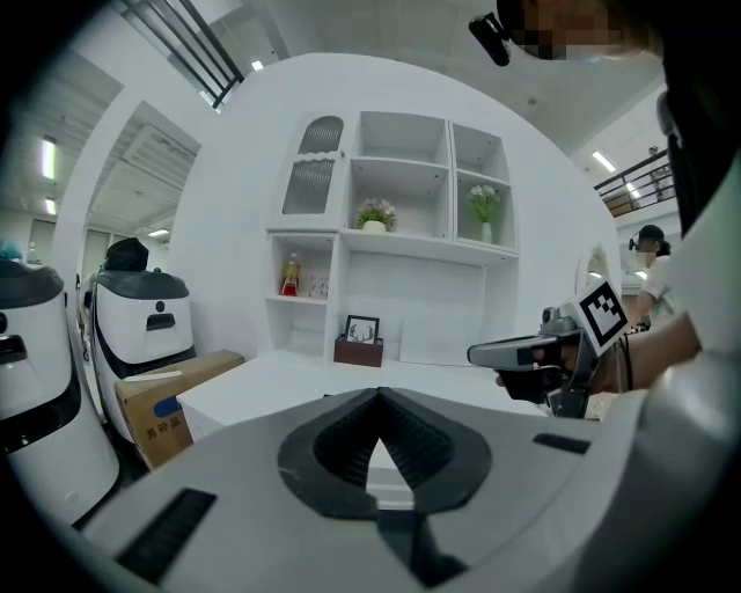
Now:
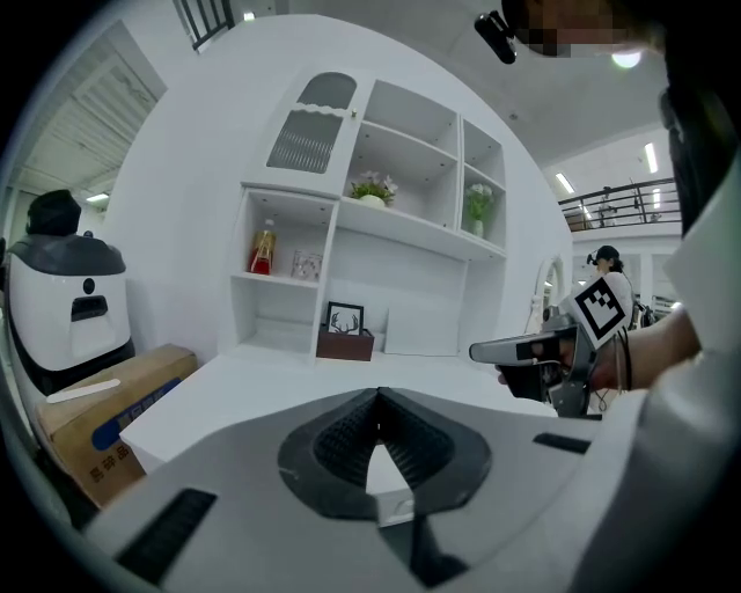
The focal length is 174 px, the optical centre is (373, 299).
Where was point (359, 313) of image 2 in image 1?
[375, 324]
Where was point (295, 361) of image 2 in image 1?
[315, 365]
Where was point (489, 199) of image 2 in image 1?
[493, 199]
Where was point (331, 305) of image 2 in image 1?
[350, 318]
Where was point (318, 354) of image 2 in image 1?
[335, 360]
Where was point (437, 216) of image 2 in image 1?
[440, 226]
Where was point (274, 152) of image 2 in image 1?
[286, 200]
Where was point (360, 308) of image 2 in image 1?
[376, 320]
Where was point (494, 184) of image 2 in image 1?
[496, 182]
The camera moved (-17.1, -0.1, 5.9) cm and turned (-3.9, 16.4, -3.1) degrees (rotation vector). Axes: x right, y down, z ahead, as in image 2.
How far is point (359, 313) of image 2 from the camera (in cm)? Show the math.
Match in image 1: (375, 324)
Lens distortion: small
Without the rotation = (375, 324) rotated by (3.9, -16.4, 3.1) degrees = (323, 311)
Parallax in x = 323 − 359 = -36 px
Pixels from centre = 323 − 373 = -50 px
Depth = (focal length × move right − pixels from centre × move ahead) ÷ parallax = (174 × (-17.1) − (-50) × 5.9) ÷ (-36) = (-2975.4 − (-295)) ÷ (-36) = -2680.4 ÷ (-36) = 74.5 cm
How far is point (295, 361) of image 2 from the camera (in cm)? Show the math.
Match in image 1: (315, 365)
Lens distortion: small
Without the rotation = (315, 365) rotated by (3.9, -16.4, 3.1) degrees = (250, 356)
Parallax in x = 250 − 295 = -45 px
Pixels from centre = 250 − 373 = -123 px
Depth = (focal length × move right − pixels from centre × move ahead) ÷ parallax = (174 × (-17.1) − (-123) × 5.9) ÷ (-45) = (-2975.4 − (-725.7)) ÷ (-45) = -2249.7 ÷ (-45) = 50.0 cm
